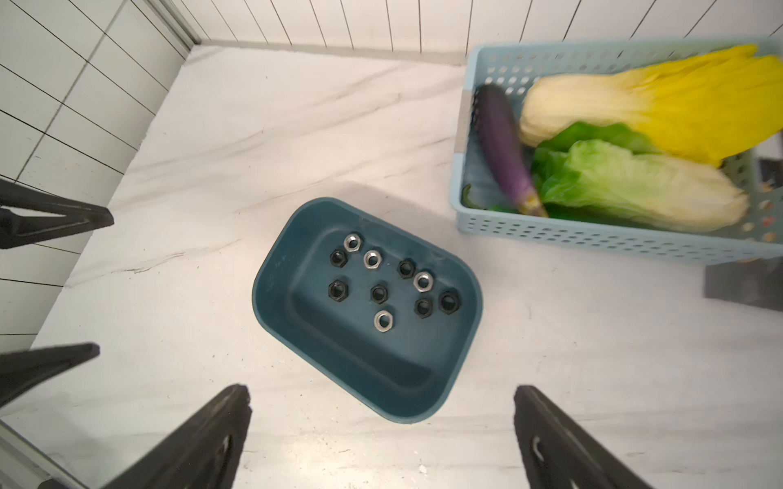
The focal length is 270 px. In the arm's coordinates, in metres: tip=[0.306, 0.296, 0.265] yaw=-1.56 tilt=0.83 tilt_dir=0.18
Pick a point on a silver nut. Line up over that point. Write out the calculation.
Silver nut: pixel (422, 280)
Where the gripper would land: (421, 368)
Offset right in the image ~ 0.006 m
Offset up in the image ~ 0.097 m
Image right, in the arm's axes = (cos(yaw), sin(yaw)) = (cos(-1.56), sin(-1.56)) = (0.011, -1.000)
Image up, in the arm's axes = (-sin(yaw), cos(yaw)) = (1.000, 0.011)
Move = offset right * image right + offset up * image up = 0.006 * (0.011, -1.000) + 0.097 * (1.000, 0.011) = (0.097, -0.005) m
New position = tip + move = (0.306, 0.296) + (0.097, -0.005) = (0.403, 0.291) m
Distance to move = sqrt(0.097**2 + (-0.005)**2) = 0.097 m
Lined up before moving (within 0.02 m)? 0.097 >= 0.02, so no
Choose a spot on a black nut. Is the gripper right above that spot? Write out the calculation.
Black nut: pixel (338, 287)
Where the gripper would land: (421, 368)
Offset right in the image ~ -0.106 m
Offset up in the image ~ 0.092 m
Image right, in the arm's axes = (cos(yaw), sin(yaw)) = (cos(-1.56), sin(-1.56)) = (0.011, -1.000)
Image up, in the arm's axes = (-sin(yaw), cos(yaw)) = (1.000, 0.011)
Move = offset right * image right + offset up * image up = -0.106 * (0.011, -1.000) + 0.092 * (1.000, 0.011) = (0.091, 0.107) m
New position = tip + move = (0.306, 0.296) + (0.091, 0.107) = (0.397, 0.403) m
Distance to move = sqrt(0.091**2 + 0.107**2) = 0.140 m
Lined up (within 0.02 m)? 0.140 >= 0.02, so no
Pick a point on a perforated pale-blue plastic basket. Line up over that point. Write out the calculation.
Perforated pale-blue plastic basket: pixel (509, 65)
Where the gripper would land: (421, 368)
Offset right in the image ~ 0.129 m
Offset up in the image ~ 0.329 m
Image right, in the arm's axes = (cos(yaw), sin(yaw)) = (cos(-1.56), sin(-1.56)) = (0.011, -1.000)
Image up, in the arm's axes = (-sin(yaw), cos(yaw)) = (1.000, 0.011)
Move = offset right * image right + offset up * image up = 0.129 * (0.011, -1.000) + 0.329 * (1.000, 0.011) = (0.330, -0.125) m
New position = tip + move = (0.306, 0.296) + (0.330, -0.125) = (0.636, 0.171) m
Distance to move = sqrt(0.330**2 + (-0.125)**2) = 0.353 m
Lined up before moving (within 0.02 m)? 0.353 >= 0.02, so no
